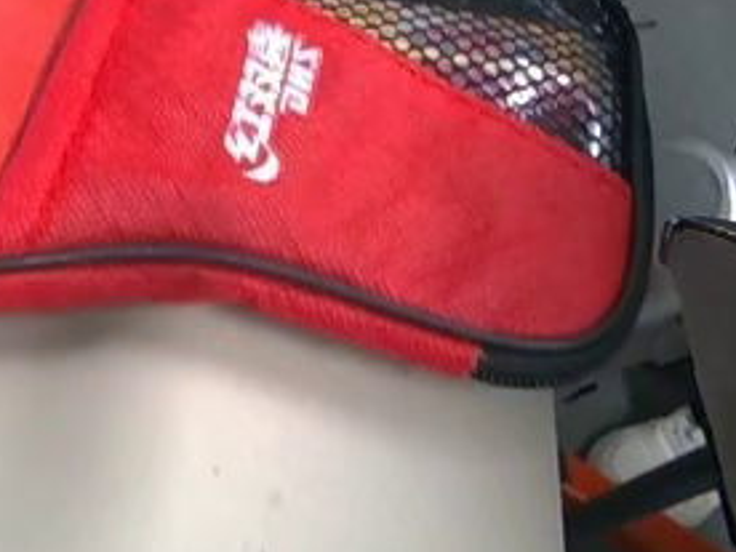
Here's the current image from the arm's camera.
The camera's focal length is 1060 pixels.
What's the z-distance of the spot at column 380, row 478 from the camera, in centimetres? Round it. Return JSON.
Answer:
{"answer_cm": 20}
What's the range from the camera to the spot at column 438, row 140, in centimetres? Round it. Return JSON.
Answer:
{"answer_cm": 22}
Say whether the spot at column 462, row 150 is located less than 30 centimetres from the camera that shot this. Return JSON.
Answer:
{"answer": true}
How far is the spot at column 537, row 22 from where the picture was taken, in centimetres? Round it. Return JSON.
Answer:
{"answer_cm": 24}
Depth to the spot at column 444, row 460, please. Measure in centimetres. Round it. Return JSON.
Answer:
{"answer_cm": 21}
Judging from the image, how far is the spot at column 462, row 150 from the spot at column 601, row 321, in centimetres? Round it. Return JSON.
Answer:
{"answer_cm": 4}
